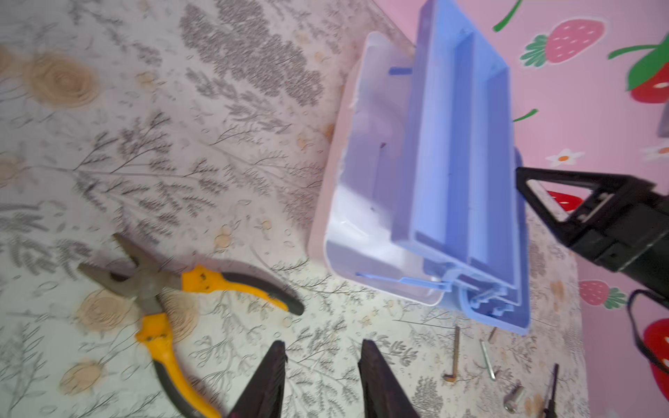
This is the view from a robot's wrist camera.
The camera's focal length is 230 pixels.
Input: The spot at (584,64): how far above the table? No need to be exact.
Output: Its height is 6 in.
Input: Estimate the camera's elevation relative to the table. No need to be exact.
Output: It's 9 in up.
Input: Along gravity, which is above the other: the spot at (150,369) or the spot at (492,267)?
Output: The spot at (492,267) is higher.
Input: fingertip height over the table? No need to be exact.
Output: The drop is 5 in.
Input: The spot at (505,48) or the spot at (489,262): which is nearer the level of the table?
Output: It's the spot at (505,48).
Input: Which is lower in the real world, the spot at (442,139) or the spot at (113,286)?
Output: It's the spot at (113,286).
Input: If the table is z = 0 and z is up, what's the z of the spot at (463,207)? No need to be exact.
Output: It's 5 in up.
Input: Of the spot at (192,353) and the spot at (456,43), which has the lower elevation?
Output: The spot at (192,353) is lower.
